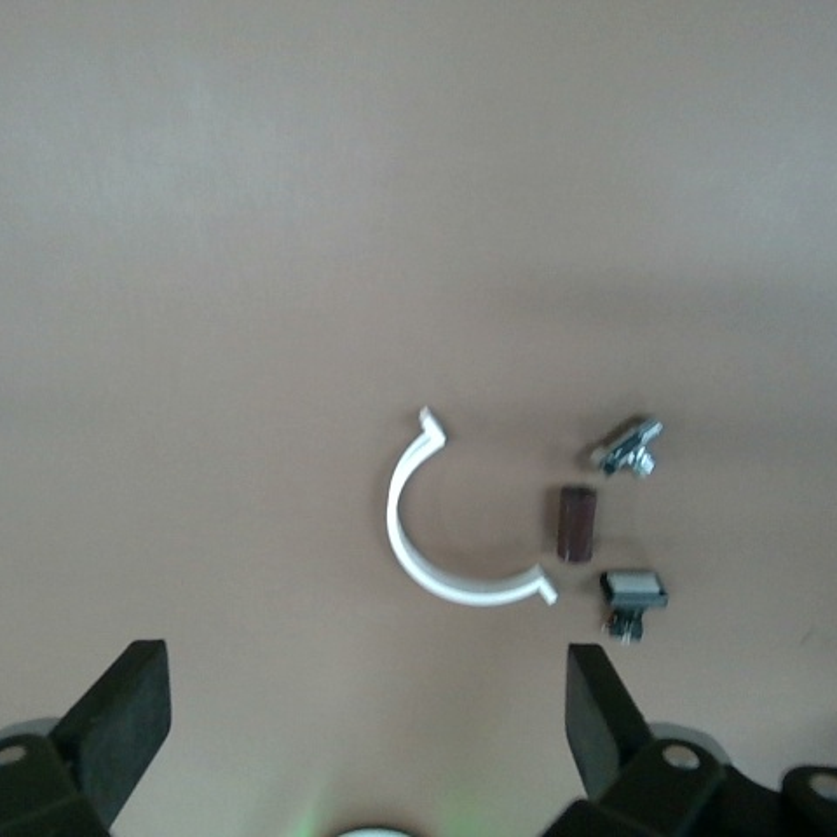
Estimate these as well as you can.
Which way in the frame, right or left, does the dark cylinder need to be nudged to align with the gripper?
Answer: Left
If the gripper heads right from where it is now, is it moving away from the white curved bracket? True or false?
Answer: False
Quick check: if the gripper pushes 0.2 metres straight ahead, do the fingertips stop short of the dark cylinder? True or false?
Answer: True
